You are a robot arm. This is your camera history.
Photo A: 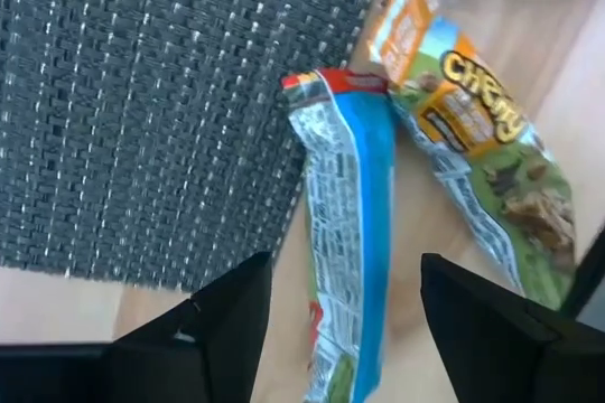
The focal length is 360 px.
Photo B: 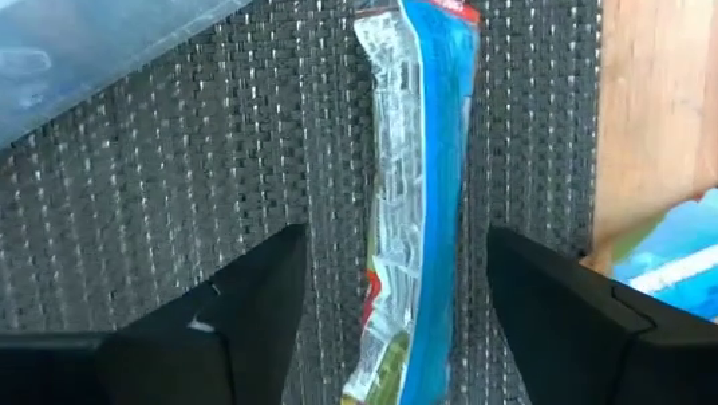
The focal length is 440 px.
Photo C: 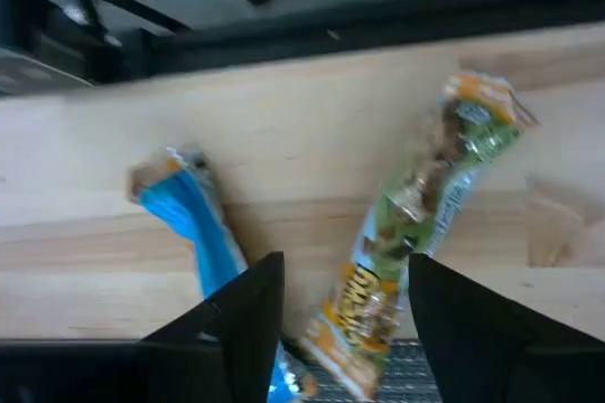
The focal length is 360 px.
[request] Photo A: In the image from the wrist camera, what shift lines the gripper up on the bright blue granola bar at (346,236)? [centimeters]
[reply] 0.0 centimeters to the left and 1.0 centimeters up
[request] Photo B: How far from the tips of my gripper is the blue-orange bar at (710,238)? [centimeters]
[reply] 9.6 centimeters
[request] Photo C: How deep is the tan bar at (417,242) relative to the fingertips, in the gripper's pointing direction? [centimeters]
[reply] 3.2 centimeters
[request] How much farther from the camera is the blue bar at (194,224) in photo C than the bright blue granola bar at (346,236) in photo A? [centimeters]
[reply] 4.6 centimeters
